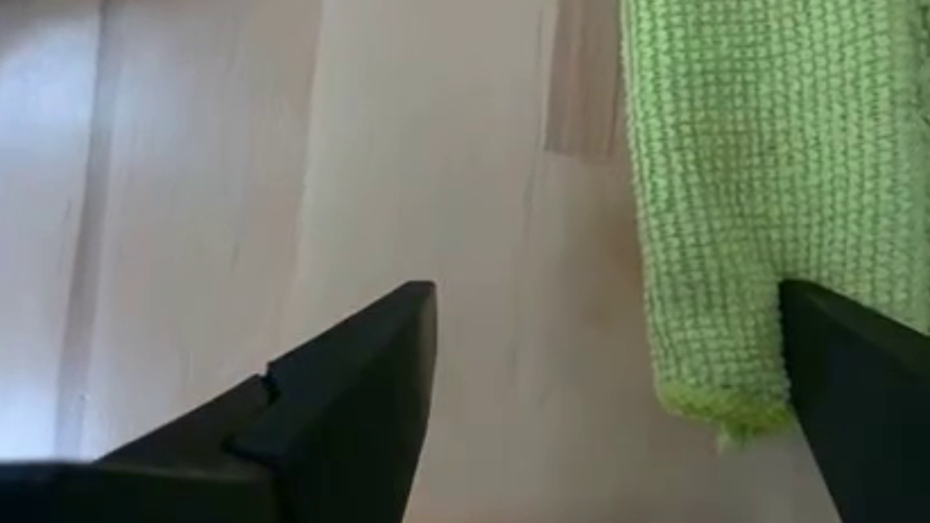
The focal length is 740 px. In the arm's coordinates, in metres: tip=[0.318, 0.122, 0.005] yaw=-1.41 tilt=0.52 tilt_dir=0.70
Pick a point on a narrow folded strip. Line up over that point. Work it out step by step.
Narrow folded strip: pixel (754, 112)
Going straight down, the gripper lands at: (616, 311)
Offset right in the image ≈ 0.021 m
Offset up in the image ≈ 0.028 m
Image right, in the arm's axes = (cos(yaw), sin(yaw)) = (cos(-1.41), sin(-1.41)) = (0.160, -0.987)
Image up, in the arm's axes = (-sin(yaw), cos(yaw)) = (0.987, 0.160)
Move = offset right × image right + offset up × image up = 0.021 × (0.160, -0.987) + 0.028 × (0.987, 0.160) = (0.031, -0.016) m
New position = tip + move = (0.318, 0.122) + (0.031, -0.016) = (0.349, 0.106) m
Distance to move = √(0.031² + (-0.016)²) = 0.035 m
Lined up before moving (within 0.02 m)? 0.035 ≥ 0.02, so no
